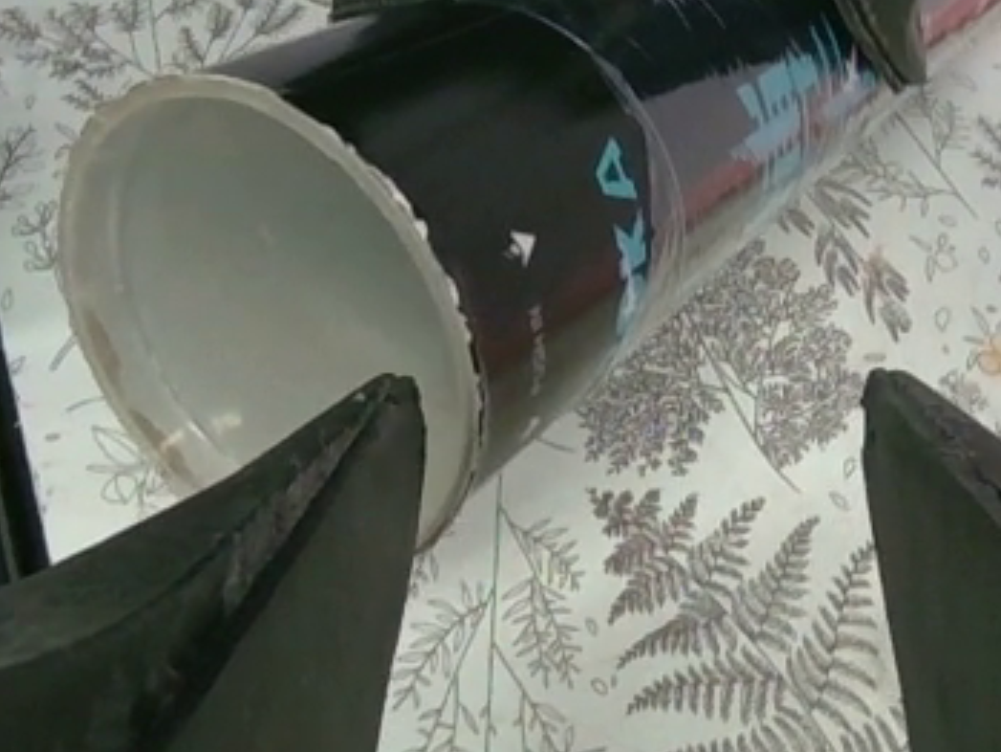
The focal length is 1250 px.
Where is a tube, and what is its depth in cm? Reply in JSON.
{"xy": [425, 199], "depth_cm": 14.4}
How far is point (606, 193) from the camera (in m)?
0.172
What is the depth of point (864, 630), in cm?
36.9
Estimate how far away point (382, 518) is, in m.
0.126
